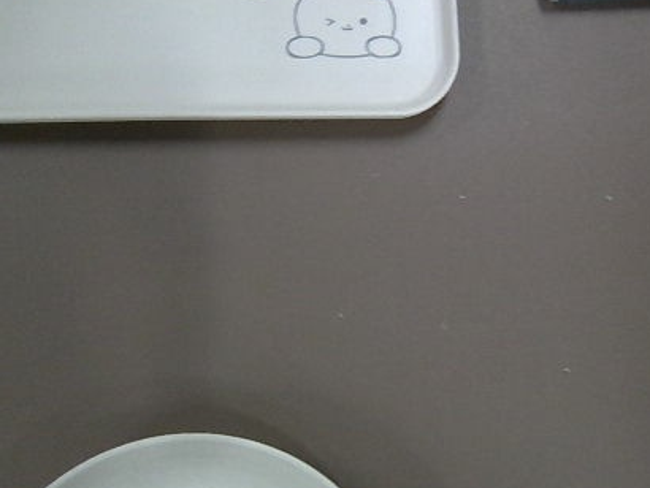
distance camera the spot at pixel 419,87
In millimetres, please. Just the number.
385
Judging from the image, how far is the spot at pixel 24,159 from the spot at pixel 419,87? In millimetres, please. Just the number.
202
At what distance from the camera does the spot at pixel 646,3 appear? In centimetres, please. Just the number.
39.6
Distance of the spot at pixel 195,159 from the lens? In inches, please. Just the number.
15.1
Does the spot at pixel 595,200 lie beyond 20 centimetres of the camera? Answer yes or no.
yes
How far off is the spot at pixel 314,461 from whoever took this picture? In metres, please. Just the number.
0.359
